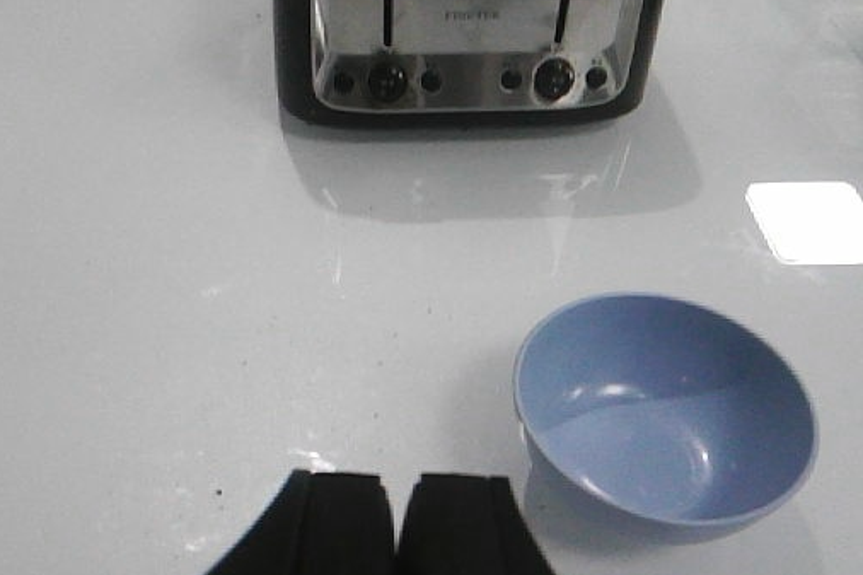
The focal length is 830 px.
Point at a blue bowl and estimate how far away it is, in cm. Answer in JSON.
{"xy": [666, 412], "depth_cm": 43.6}
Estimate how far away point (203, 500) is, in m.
0.402
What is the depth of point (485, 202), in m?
0.561
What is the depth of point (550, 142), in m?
0.611
